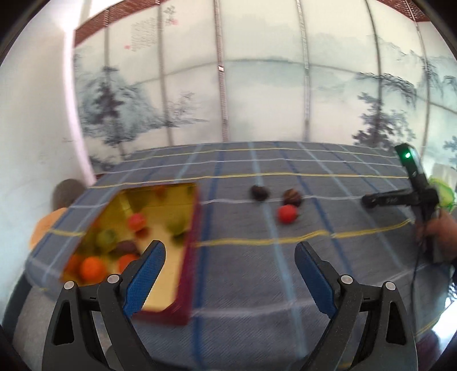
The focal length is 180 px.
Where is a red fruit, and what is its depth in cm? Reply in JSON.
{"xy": [288, 213], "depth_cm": 26.7}
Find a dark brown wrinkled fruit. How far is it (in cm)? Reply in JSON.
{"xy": [291, 197], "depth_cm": 30.8}
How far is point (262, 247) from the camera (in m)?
0.24
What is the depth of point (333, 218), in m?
0.27
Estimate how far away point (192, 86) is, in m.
0.94
